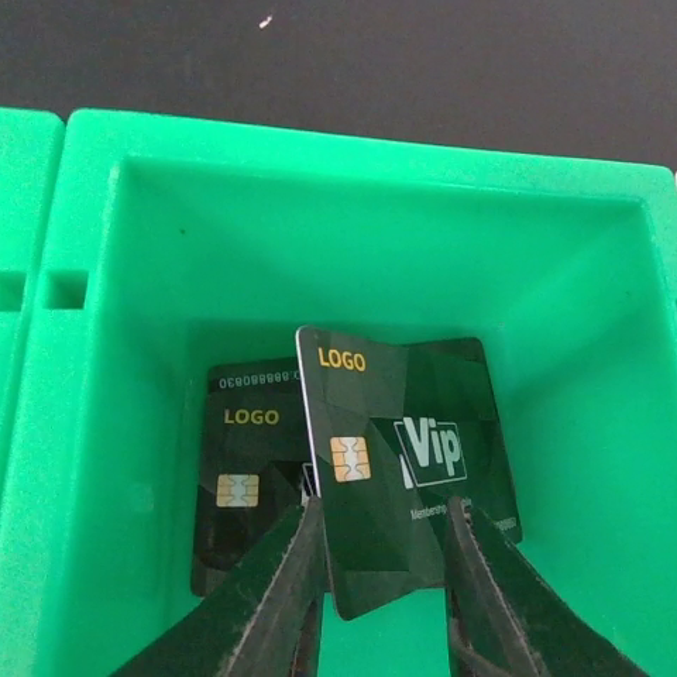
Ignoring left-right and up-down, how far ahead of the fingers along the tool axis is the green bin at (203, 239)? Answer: 0.046 m.
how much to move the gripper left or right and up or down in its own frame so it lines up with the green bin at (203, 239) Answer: Left 0.040 m, up 0.039 m.
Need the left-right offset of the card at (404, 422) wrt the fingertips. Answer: Right 0.004 m.
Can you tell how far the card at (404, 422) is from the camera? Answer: 0.145 m.
